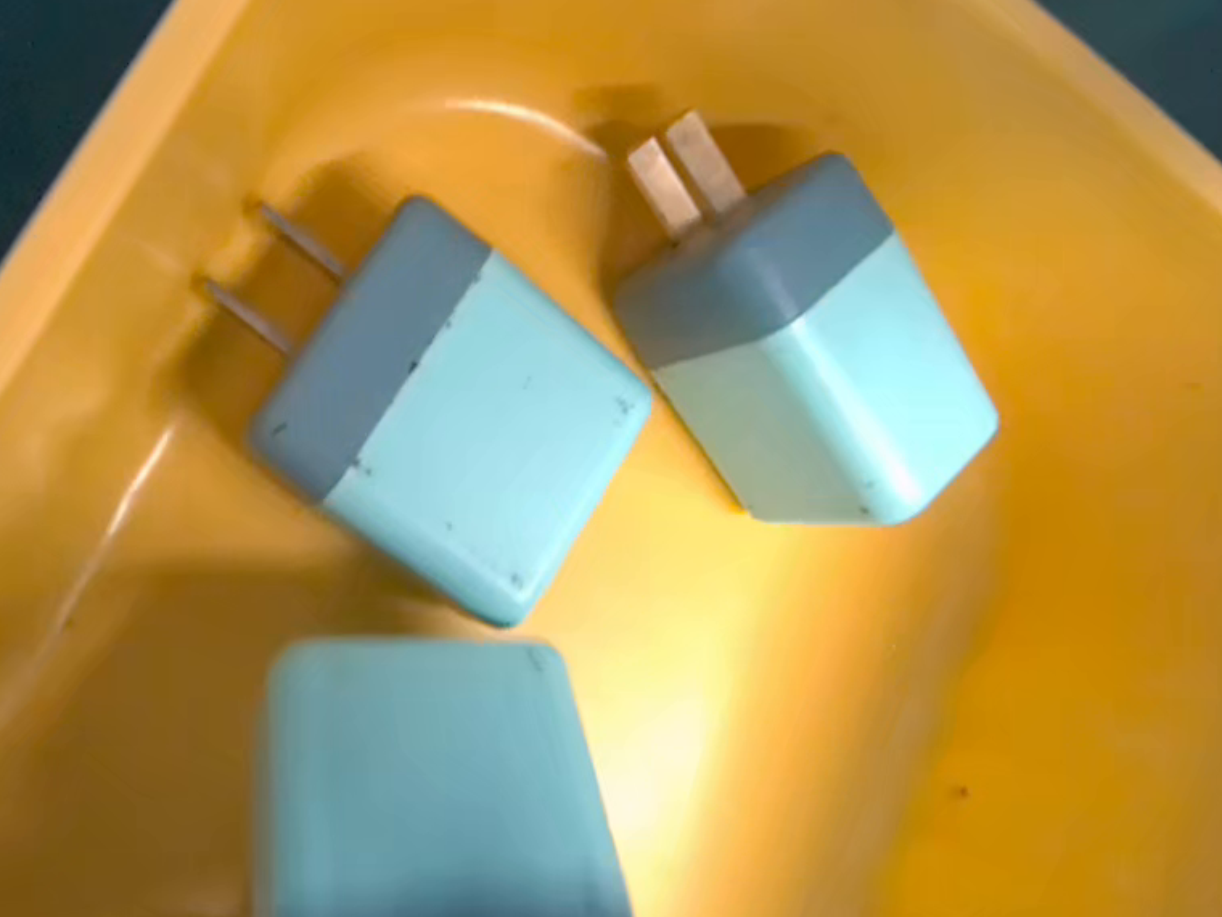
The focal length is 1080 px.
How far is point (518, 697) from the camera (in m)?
0.118
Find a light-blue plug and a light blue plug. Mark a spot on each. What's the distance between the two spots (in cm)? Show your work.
Light-blue plug: at (791, 337), depth ≈ 14.2 cm
Light blue plug: at (449, 423), depth ≈ 13.7 cm
Difference in the image plane ≈ 4.6 cm
Depth difference = 14.2 - 13.7 = 0.5 cm
Straight-line distance = √(difference in the image plane² + depth difference²) = √(4.6² + 0.5²) = 4.6 cm
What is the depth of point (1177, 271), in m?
0.144
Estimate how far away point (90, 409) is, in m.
0.132
